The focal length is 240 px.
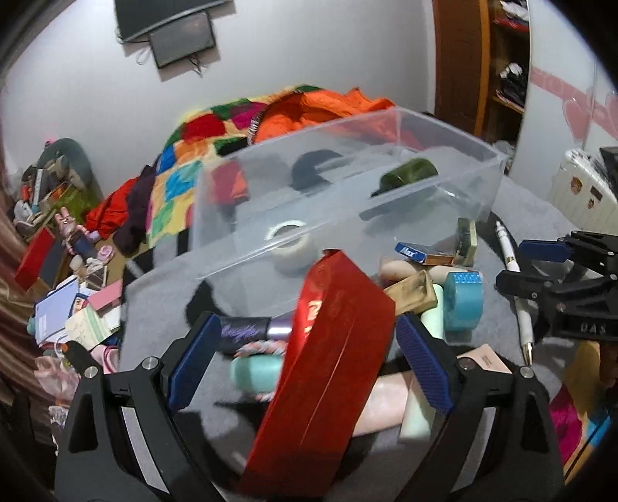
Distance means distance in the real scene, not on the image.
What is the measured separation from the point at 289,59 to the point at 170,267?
1725mm

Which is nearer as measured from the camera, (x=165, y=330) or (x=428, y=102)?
(x=165, y=330)

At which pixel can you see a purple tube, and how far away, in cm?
(251, 330), 14.1 cm

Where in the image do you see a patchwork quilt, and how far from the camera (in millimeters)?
[185,174], 579 millimeters

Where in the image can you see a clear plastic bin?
[444,193]

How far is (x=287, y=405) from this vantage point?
8.1cm

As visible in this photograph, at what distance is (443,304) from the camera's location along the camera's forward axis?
0.136 meters

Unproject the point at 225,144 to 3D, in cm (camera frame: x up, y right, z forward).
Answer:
(30.6, -24.3, 61.6)

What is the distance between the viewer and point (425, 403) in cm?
9.0

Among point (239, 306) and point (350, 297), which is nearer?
point (350, 297)

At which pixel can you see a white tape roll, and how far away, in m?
[290,249], 0.131 m

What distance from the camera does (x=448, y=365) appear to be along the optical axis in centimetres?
6.4

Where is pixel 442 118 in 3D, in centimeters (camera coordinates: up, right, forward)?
(132.7, 135.8, 186.4)

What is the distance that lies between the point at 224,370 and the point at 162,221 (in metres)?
0.472

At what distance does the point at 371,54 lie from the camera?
141.6 cm

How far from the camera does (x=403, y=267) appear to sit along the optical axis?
6.05 inches

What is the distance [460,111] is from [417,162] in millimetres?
2254

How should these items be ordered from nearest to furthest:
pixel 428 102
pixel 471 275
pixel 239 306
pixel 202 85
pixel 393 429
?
pixel 393 429 < pixel 471 275 < pixel 239 306 < pixel 202 85 < pixel 428 102

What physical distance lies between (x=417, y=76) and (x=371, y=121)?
229.9 centimetres

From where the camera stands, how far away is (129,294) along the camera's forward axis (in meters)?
0.213

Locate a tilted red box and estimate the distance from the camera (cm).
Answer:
(328, 379), 9.5 cm

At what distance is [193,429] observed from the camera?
113mm
